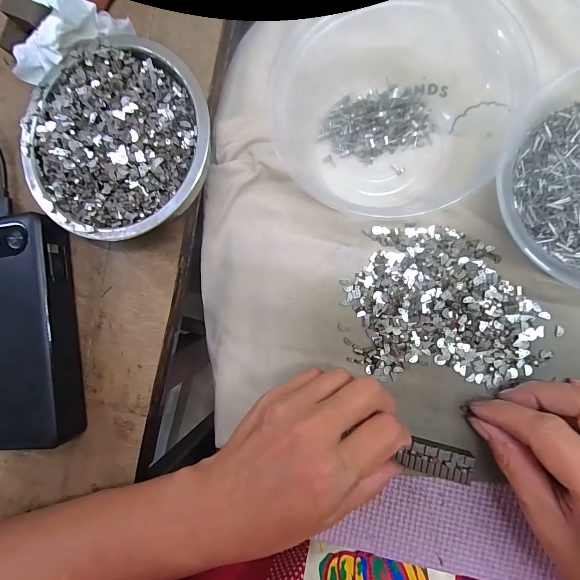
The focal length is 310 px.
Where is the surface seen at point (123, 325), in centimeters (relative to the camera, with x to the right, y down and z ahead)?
(-11.7, 2.5, 21.7)

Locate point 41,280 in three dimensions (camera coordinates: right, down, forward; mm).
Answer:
(-164, -6, 204)

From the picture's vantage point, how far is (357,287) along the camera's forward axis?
0.21 meters

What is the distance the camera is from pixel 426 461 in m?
0.20

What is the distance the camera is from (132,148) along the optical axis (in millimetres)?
191

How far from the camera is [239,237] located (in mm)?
234

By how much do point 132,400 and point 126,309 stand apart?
64 mm

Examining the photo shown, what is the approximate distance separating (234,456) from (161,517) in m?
0.05

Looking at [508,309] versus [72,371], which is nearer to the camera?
[508,309]

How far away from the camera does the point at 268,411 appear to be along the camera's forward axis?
174 millimetres

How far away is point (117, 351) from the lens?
216mm

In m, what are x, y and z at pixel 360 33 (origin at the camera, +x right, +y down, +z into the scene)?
(0.051, -0.187, 0.225)

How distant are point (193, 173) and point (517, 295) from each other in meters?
0.21

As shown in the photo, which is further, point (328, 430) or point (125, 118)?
point (125, 118)

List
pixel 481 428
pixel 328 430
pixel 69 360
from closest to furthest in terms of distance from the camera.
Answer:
pixel 328 430 → pixel 481 428 → pixel 69 360

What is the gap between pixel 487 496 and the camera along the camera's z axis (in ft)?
0.66

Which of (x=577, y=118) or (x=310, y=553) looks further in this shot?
(x=310, y=553)

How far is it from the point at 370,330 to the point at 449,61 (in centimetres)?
19.6

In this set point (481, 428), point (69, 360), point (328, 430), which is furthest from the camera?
point (69, 360)

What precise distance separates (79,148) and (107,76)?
4.7 cm

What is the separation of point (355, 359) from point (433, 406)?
0.06 meters

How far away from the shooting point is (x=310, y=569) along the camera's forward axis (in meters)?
0.20

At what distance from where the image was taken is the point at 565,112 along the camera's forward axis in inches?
6.79
